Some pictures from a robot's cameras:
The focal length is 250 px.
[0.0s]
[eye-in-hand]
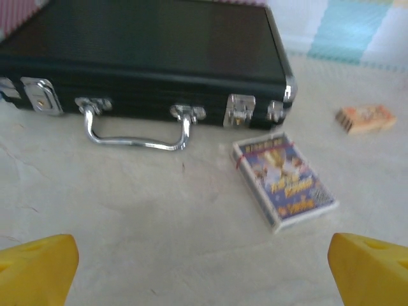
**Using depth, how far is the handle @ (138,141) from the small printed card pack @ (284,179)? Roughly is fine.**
Roughly 14 cm.

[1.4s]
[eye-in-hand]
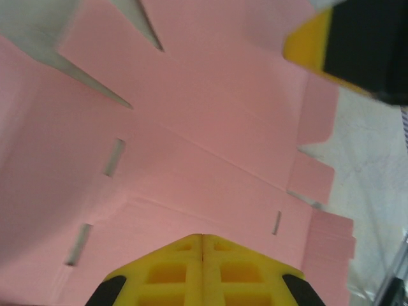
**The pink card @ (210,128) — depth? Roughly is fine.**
Looks like 17 cm.

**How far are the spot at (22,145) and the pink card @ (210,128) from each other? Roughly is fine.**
Just about 11 cm.

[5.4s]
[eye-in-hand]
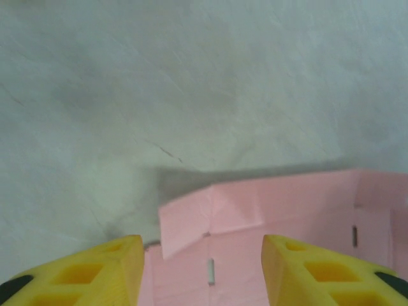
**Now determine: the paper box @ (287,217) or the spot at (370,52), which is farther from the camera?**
The spot at (370,52) is deeper.

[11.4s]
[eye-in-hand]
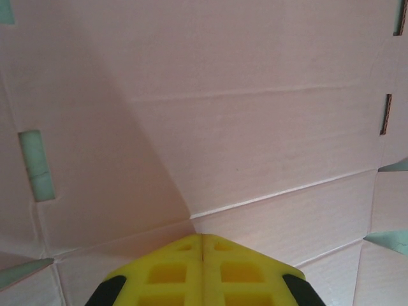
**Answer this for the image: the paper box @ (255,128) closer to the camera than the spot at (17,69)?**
no

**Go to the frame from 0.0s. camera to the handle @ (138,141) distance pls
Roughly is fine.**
25 cm, roughly.

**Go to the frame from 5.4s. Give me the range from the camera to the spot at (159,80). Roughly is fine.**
Close to 17 cm.

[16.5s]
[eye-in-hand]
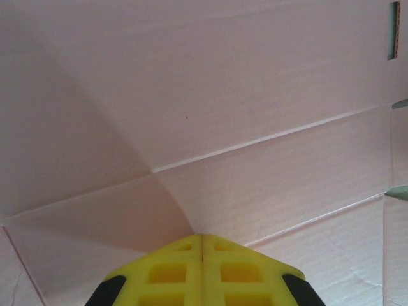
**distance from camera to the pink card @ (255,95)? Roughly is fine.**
The camera is 9 cm from the pink card @ (255,95).

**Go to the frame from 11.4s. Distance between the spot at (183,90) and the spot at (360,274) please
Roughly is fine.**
Around 15 cm, point to point.

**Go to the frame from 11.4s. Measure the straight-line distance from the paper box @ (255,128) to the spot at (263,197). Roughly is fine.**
Just about 3 cm.

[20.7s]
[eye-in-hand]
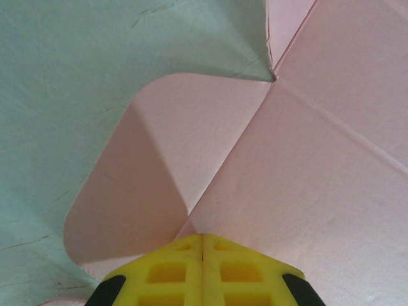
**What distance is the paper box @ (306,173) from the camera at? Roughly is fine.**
It's roughly 9 cm from the lens.

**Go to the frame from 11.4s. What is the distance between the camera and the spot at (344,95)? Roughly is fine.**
It's roughly 11 cm from the lens.

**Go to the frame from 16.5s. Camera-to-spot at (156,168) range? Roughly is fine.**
Around 8 cm.

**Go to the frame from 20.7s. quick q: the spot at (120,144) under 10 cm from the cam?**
yes

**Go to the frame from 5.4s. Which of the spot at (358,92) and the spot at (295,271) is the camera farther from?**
I'd go with the spot at (358,92).

